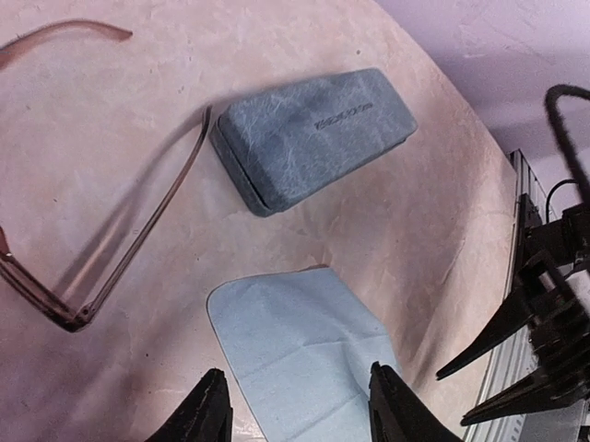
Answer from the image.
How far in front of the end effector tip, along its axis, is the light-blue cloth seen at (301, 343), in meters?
0.070 meters.
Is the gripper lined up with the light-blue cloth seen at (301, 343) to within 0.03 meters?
Nope.
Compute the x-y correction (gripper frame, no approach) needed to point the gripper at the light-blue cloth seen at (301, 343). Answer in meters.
0.003 meters to the right; 0.057 meters down.
